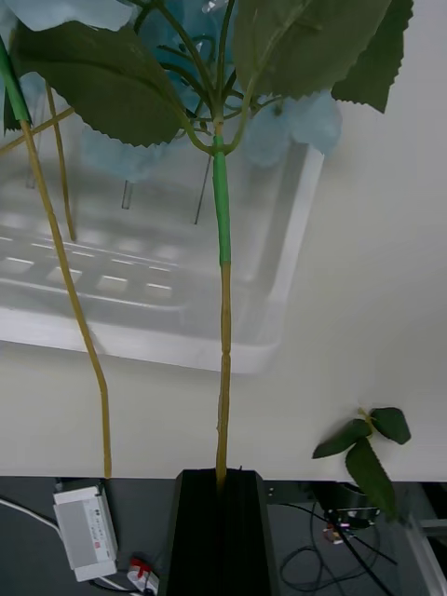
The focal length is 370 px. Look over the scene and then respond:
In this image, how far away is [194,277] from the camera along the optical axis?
0.26 m

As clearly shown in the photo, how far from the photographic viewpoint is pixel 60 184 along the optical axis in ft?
0.78

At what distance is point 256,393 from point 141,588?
1353mm

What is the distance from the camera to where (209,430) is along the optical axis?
31.5 centimetres

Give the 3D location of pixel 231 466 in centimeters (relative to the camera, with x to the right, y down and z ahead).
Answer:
(0.9, 15.1, 32.8)

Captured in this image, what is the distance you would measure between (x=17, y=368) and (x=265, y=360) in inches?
7.93

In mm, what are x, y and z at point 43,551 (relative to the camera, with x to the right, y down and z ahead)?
(-585, 834, 1185)

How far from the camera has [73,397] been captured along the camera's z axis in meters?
0.29

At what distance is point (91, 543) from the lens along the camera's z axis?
1.13 meters

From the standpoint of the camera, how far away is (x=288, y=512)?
52.18 inches

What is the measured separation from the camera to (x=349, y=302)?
0.30m

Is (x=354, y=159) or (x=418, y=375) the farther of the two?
(x=418, y=375)

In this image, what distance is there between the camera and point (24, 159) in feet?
0.76

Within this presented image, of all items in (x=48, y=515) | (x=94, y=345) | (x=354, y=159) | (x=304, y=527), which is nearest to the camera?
(x=94, y=345)

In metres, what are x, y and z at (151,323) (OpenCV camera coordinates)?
(-0.032, 0.012, 0.169)

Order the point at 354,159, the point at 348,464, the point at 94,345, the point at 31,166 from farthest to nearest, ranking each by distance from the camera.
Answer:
the point at 348,464 → the point at 354,159 → the point at 31,166 → the point at 94,345

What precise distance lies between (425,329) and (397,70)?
219 millimetres

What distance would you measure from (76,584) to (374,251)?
1.52m

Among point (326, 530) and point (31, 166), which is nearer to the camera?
point (31, 166)

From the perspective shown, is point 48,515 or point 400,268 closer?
point 400,268

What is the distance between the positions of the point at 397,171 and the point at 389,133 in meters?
0.03

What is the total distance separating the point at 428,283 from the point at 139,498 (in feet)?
3.93

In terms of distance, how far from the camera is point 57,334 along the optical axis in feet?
0.53
